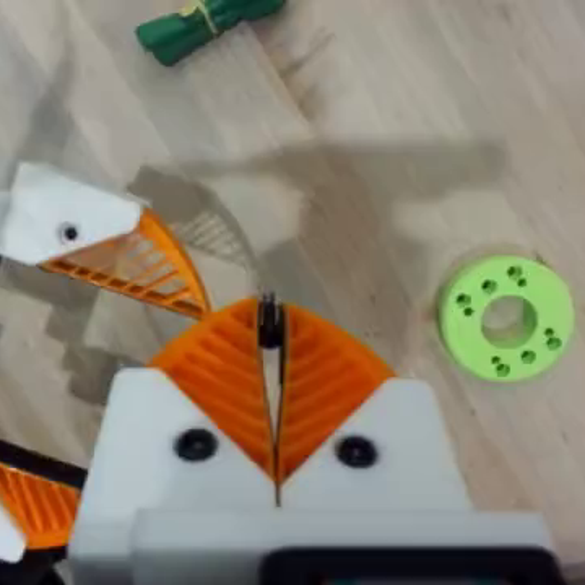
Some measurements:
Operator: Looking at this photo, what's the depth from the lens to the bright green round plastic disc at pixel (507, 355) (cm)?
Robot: 40.9 cm
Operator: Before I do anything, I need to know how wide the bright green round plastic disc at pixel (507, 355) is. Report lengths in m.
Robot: 0.089 m
